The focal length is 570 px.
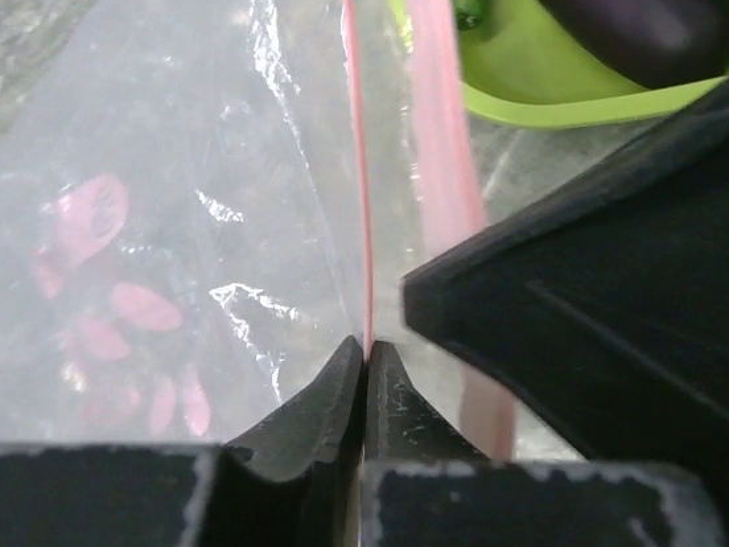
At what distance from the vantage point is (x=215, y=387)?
1.137 feet

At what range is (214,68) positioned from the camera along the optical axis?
0.342m

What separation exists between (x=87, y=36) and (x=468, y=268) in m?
0.359

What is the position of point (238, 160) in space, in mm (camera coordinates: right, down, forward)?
(-73, -66, 338)

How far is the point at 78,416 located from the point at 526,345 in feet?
1.181

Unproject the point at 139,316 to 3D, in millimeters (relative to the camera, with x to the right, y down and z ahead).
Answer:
(-139, 27, 360)

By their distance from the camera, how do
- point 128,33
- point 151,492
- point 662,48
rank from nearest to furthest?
1. point 151,492
2. point 662,48
3. point 128,33

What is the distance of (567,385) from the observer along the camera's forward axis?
0.092m

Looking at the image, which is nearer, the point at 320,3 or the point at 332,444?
the point at 332,444

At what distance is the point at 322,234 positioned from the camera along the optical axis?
0.325m

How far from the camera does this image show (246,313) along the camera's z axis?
13.36 inches

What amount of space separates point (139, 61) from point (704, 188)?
361mm

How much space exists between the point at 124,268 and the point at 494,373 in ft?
1.020

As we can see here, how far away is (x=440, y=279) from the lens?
0.107 m

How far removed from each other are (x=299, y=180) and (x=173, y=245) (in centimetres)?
8.9

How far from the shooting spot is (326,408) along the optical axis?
95 mm

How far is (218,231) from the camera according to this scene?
34.3 centimetres

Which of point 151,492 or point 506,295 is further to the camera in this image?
point 506,295

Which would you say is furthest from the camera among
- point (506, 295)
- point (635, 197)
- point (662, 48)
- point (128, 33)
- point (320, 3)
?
point (128, 33)

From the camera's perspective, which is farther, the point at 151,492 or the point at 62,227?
the point at 62,227

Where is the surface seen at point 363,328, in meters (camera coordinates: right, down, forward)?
(0.000, 0.031, 0.320)

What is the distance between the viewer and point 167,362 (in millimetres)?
355

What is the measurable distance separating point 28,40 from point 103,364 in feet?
0.703
